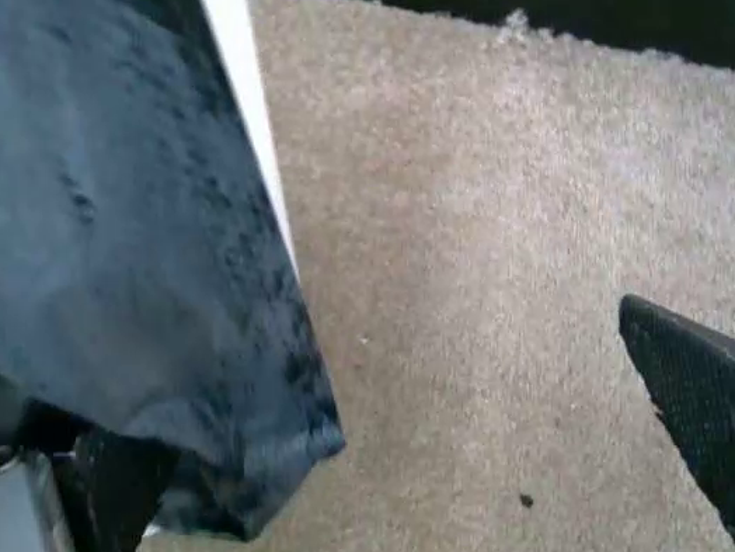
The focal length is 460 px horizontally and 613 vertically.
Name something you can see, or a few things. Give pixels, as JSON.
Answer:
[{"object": "bag", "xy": [73, 191]}]

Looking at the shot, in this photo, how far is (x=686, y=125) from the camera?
1.164 feet

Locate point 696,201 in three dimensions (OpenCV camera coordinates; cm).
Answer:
(23.7, -4.0, 32.9)

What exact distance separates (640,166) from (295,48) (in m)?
0.30

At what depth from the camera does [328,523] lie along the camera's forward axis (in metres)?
0.26

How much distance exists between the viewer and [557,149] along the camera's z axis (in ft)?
1.17

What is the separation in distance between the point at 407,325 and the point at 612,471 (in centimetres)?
13.8

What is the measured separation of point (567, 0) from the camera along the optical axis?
1.259 feet

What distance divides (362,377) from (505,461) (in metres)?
0.10

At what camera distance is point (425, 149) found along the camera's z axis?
36.6 centimetres

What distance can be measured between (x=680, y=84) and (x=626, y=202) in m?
0.11

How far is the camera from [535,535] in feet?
0.83

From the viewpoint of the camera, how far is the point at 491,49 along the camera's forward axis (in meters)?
0.40

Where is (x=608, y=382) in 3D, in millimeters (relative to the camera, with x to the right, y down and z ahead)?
(150, 50, 283)

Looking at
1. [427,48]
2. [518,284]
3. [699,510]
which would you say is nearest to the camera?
[699,510]

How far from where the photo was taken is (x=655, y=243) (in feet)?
1.04

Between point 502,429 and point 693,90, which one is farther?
point 693,90
